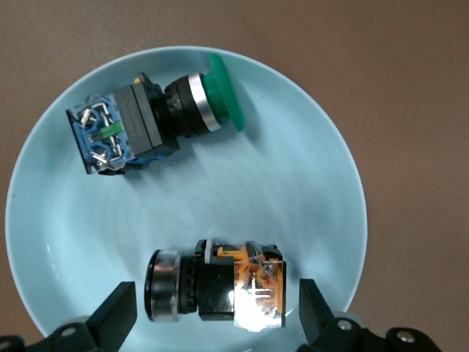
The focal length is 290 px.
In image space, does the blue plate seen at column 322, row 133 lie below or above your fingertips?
above

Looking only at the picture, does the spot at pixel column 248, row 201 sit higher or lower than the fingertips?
higher

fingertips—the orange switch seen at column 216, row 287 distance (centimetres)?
3.1 cm

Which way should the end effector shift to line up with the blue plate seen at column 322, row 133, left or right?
right

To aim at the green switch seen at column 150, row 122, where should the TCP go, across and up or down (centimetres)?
left: 2.9 cm, then up: 9.1 cm

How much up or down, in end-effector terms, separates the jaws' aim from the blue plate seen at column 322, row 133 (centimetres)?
up: 8.7 cm

